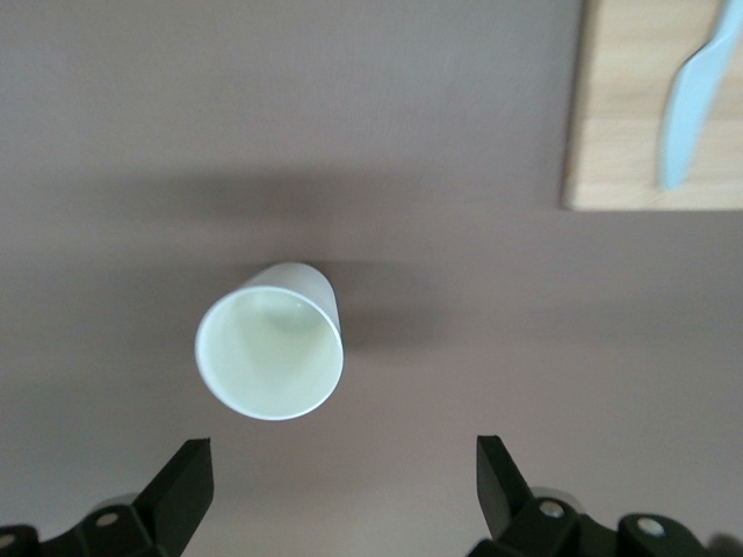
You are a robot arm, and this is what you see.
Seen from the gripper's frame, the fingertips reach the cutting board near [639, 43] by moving 6.2 inches right, 7.1 inches up and 4.0 inches forward.
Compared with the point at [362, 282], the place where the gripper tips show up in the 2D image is lower.
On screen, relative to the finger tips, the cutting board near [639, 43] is higher.
